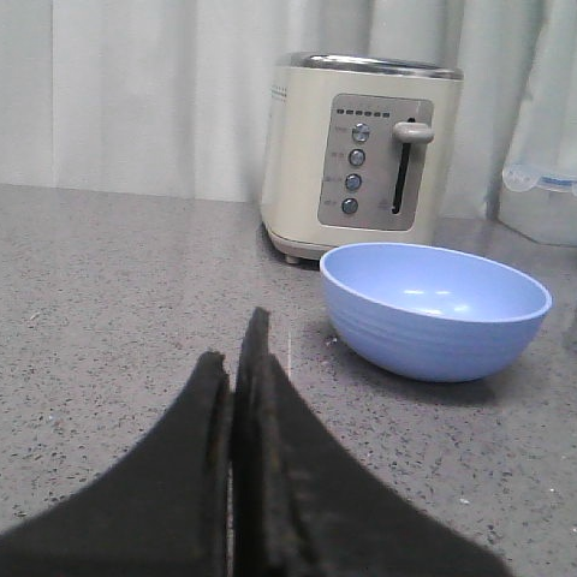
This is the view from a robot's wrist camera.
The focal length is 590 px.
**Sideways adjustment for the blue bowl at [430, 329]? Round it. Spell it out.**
four inches right

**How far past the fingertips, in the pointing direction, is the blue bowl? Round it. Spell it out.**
seven inches

